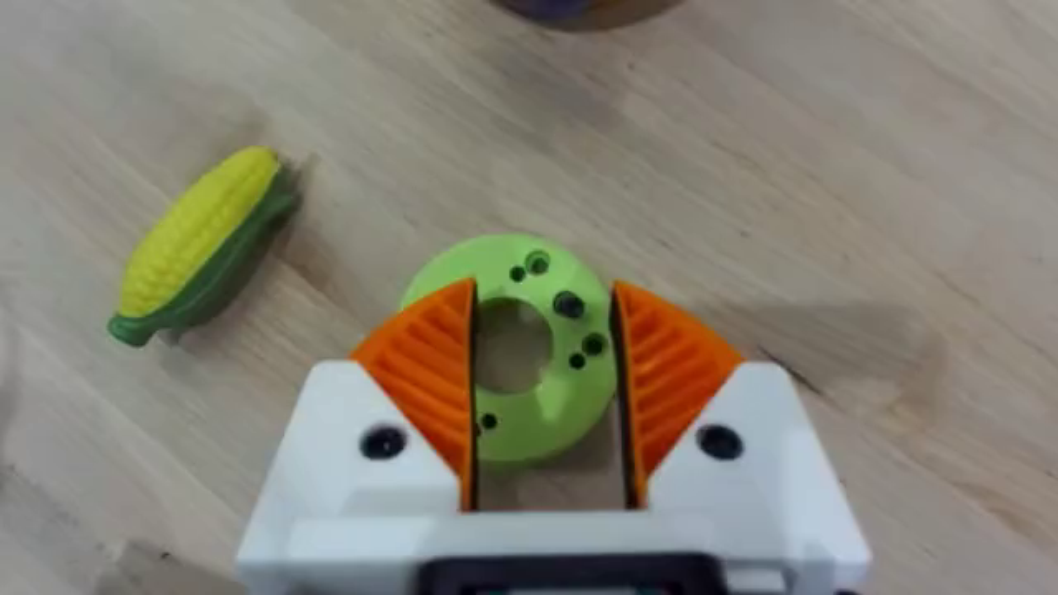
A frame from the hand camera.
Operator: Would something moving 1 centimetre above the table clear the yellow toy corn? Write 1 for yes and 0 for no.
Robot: 0
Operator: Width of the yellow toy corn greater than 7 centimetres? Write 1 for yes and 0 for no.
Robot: 0
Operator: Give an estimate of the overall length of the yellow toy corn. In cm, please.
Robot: 9.1 centimetres
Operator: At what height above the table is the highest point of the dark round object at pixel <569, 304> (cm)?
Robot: 2.3 centimetres
